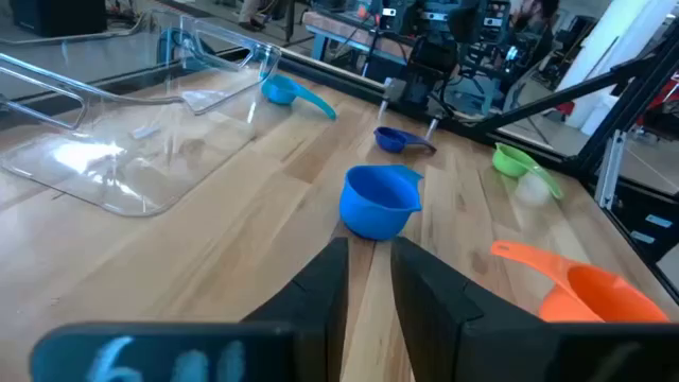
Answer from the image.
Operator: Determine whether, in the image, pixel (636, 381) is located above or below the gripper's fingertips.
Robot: below
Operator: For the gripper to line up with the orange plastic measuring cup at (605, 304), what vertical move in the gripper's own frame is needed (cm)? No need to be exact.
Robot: 14 cm down
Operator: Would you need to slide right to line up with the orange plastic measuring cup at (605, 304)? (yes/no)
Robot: yes
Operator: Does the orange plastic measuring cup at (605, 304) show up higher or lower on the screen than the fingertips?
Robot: lower
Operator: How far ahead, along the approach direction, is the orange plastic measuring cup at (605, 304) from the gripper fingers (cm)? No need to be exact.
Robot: about 16 cm
